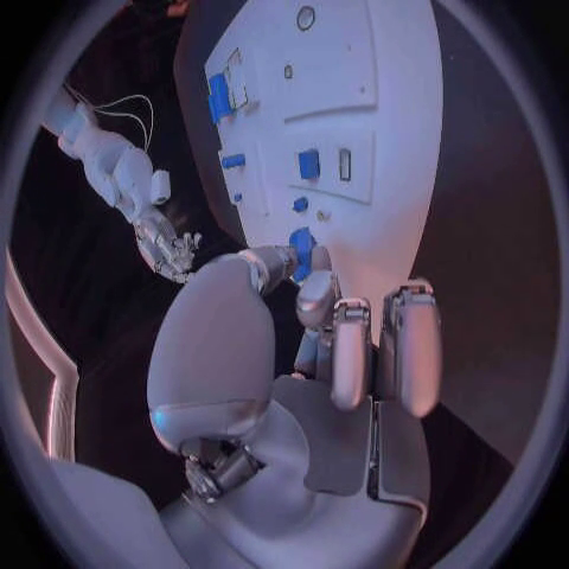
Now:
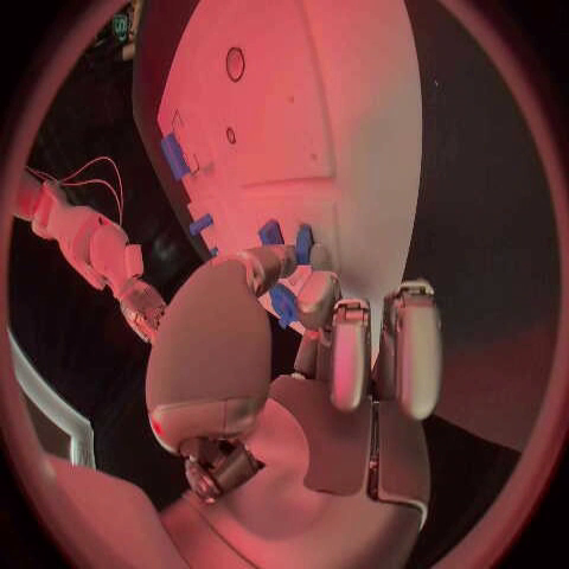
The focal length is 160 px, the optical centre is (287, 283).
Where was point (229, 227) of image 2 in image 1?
[261, 166]
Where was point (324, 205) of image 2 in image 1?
[365, 134]
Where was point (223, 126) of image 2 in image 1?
[282, 63]
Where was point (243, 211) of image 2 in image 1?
[282, 146]
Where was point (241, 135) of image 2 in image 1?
[297, 72]
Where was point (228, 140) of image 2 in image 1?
[284, 76]
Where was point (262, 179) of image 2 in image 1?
[311, 109]
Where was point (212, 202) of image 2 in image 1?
[249, 140]
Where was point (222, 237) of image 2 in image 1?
[250, 177]
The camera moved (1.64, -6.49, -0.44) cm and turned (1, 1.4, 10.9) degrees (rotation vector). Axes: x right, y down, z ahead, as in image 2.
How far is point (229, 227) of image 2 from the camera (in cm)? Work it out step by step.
Match in image 1: (261, 166)
Lens distortion: too large to triangulate
Depth by eye ≈ 23.8 cm
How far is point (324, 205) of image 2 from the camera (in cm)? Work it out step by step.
Match in image 1: (365, 134)
Lens distortion: too large to triangulate
Depth by eye ≈ 11.3 cm
